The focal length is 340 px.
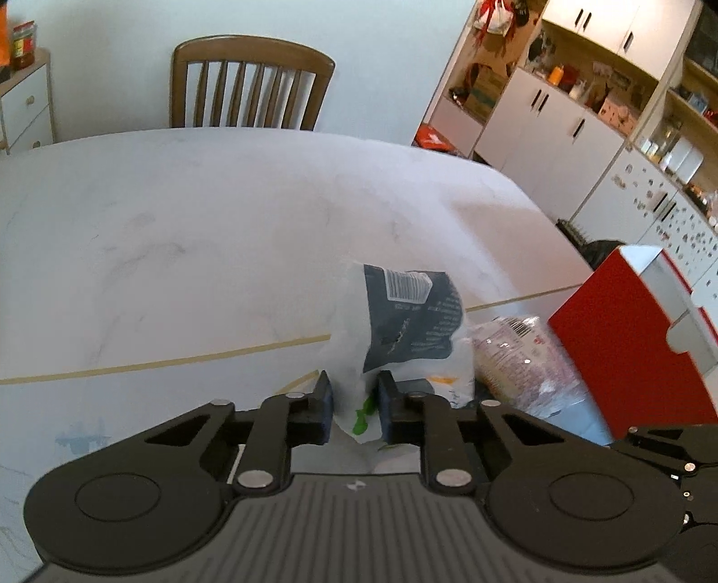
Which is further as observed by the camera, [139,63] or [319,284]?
[139,63]

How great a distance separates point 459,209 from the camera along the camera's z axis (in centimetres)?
39.5

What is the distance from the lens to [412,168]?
1.396 feet

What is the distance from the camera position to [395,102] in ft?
3.51

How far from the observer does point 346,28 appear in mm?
791

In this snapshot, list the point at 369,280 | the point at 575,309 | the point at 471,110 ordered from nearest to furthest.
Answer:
the point at 369,280, the point at 575,309, the point at 471,110

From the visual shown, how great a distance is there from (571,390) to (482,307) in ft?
0.37

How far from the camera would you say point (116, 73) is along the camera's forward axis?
0.61 metres

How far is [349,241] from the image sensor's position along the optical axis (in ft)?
0.94

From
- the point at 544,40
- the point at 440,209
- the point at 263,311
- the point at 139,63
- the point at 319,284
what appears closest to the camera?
the point at 263,311

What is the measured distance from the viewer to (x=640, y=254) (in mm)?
304

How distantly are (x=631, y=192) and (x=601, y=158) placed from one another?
11.07 inches

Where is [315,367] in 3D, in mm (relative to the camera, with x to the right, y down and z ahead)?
(-27, 46, 202)

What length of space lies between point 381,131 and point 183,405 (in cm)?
120.7

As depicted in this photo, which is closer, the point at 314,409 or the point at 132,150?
the point at 314,409

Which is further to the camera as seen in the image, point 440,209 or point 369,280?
point 440,209

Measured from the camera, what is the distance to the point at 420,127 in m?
2.69

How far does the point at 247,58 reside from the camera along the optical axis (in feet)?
2.40

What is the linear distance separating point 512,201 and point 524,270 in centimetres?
17.9

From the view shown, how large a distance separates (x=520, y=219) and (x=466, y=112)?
2.45m

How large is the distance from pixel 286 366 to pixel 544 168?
2257 mm

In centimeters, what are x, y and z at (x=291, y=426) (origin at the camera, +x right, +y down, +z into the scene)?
(-1.9, 3.8, 8.9)

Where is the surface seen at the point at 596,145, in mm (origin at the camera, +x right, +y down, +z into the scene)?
(1412, -875, 1502)
